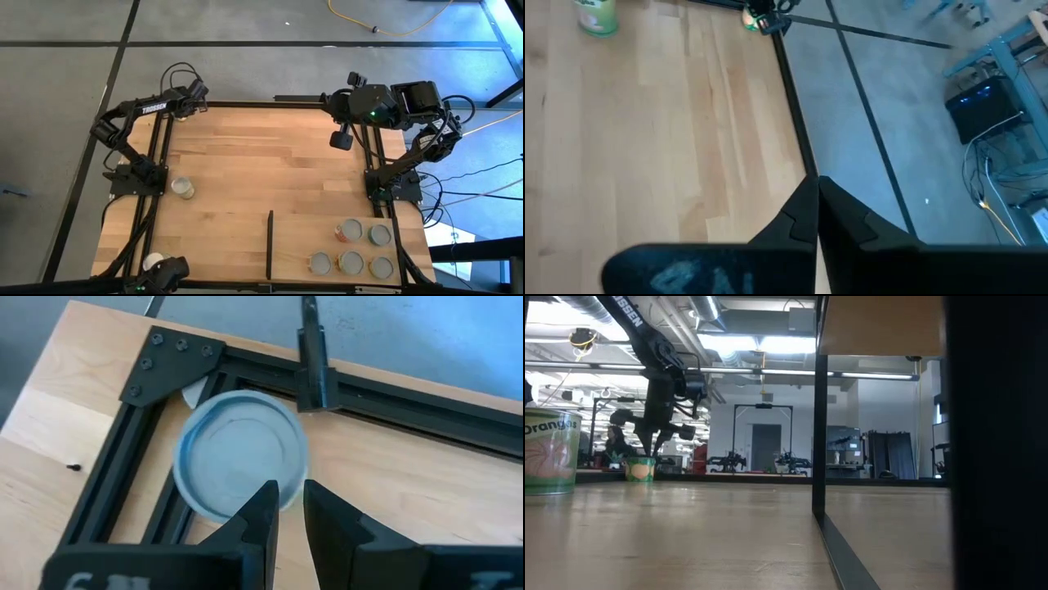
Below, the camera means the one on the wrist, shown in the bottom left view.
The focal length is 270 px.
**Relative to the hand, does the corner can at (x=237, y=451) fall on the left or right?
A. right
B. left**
B. left

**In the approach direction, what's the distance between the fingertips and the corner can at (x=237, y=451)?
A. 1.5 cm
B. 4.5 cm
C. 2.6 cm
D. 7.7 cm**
C. 2.6 cm

